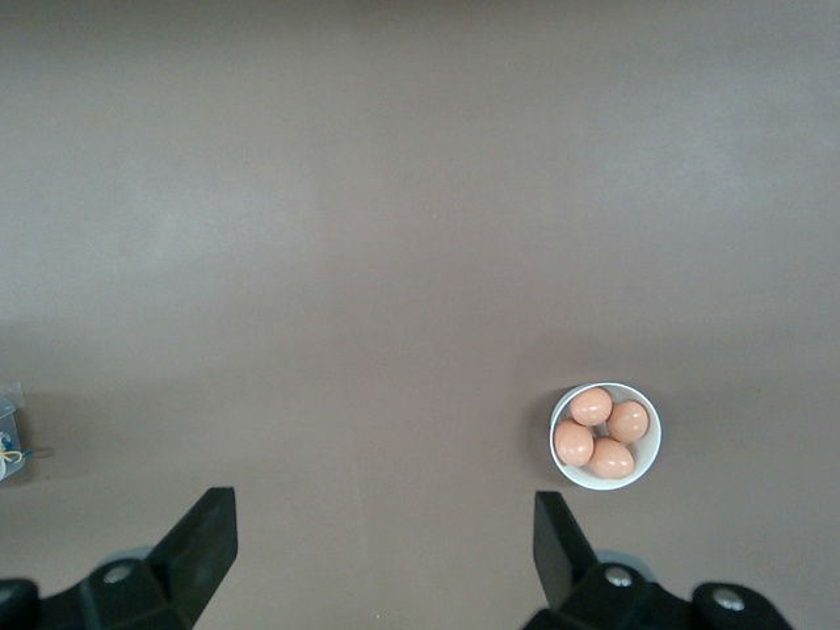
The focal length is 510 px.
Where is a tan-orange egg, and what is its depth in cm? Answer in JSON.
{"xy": [610, 462], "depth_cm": 52.5}
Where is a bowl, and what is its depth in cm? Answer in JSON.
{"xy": [643, 449], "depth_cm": 54.2}
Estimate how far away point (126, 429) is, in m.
0.591
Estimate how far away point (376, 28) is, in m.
0.535
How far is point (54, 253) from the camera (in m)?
0.568
